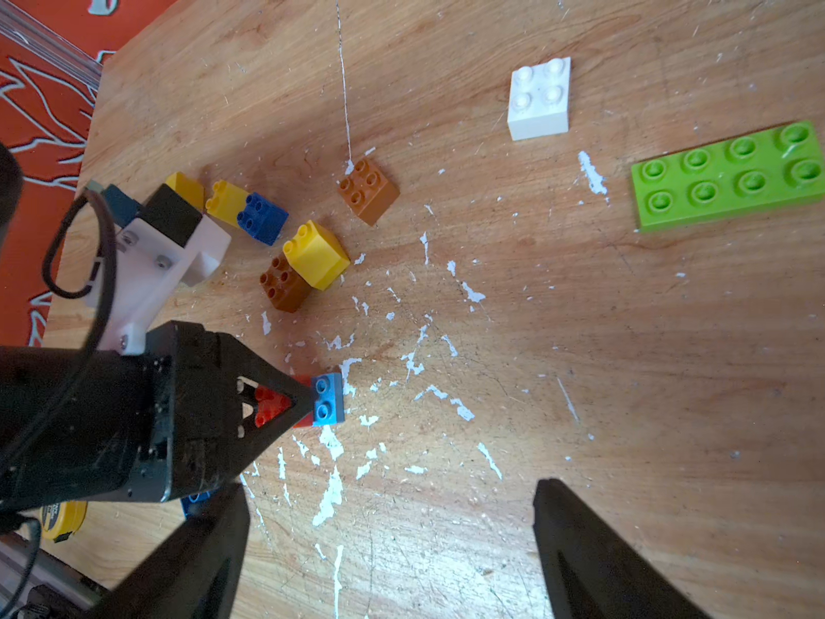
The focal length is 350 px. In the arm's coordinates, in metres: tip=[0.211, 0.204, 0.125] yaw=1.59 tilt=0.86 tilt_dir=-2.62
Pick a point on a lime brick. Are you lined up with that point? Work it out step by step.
Lime brick: at (762, 170)
Where the gripper would land, going straight down: (492, 451)
Gap right in the picture ≈ 0.127 m
Gap up in the picture ≈ 0.116 m
Picture right, in the arm's axes = (cos(yaw), sin(yaw)) = (cos(1.59), sin(1.59)) = (-0.019, 1.000)
Picture up, in the arm's axes = (-sin(yaw), cos(yaw)) = (-1.000, -0.019)
Move = gap right × picture right + gap up × picture up = 0.127 × (-0.019, 1.000) + 0.116 × (-1.000, -0.019) = (-0.118, 0.125) m
New position = tip + move = (0.211, 0.204) + (-0.118, 0.125) = (0.093, 0.329) m
Length of the move = √((-0.118)² + 0.125²) = 0.172 m
Lined up (within 0.02 m)? 0.172 ≥ 0.02, so no
